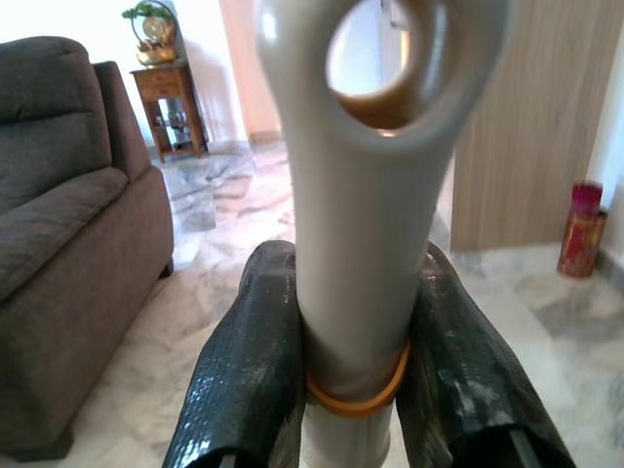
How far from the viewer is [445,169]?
0.072 meters

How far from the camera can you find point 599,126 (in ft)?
4.281

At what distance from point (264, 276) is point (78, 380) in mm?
1159

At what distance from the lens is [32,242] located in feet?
2.948

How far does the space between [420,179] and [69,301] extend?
3.628ft

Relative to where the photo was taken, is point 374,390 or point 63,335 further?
point 63,335

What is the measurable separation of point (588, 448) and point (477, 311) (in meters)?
1.087

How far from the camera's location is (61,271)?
0.949 metres

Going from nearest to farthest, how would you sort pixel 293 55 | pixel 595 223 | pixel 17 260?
pixel 293 55 < pixel 17 260 < pixel 595 223

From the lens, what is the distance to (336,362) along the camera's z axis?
0.216ft

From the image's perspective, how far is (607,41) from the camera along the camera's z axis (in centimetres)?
118.1

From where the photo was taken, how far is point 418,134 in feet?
0.219

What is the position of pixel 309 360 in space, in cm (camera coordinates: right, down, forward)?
(-0.1, 2.2, 6.9)

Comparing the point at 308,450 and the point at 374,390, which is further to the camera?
the point at 308,450

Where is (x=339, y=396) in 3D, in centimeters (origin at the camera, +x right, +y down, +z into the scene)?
(0.4, 2.9, 7.0)

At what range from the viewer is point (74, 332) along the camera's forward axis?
98.0 cm
